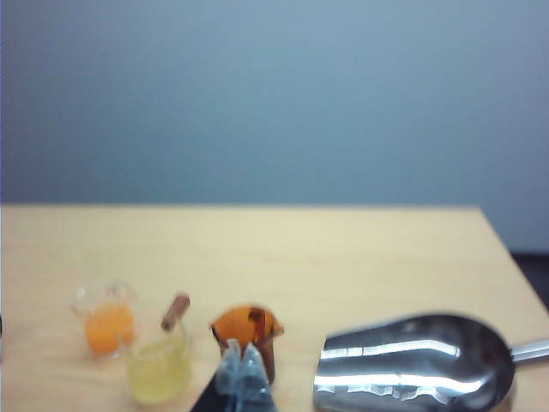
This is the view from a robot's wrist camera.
I want to know how far pixel 262,27 is from the camera. In millimeters, please.
885 mm
From the camera, how far is pixel 140,391 (millimeters)?
366 mm
Tell me which of pixel 226,62 and pixel 412,262 is more distant from the lens.
Pixel 226,62
Find the distance between pixel 49,242 and pixel 355,123. In millimeters, please.
709 mm
Distance between pixel 412,262 and pixel 226,62 please
In millimeters, please.
637 mm
which of pixel 410,41 and pixel 49,242 does the camera see from farther away
Pixel 410,41
